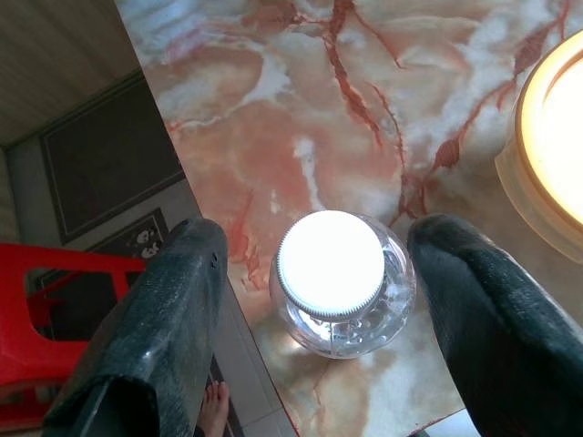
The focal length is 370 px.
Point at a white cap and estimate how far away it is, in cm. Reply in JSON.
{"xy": [331, 259], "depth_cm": 9.3}
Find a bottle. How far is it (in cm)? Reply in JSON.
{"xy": [342, 275], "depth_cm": 9.1}
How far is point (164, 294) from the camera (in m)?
0.062
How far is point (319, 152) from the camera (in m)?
0.257
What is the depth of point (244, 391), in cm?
91.7
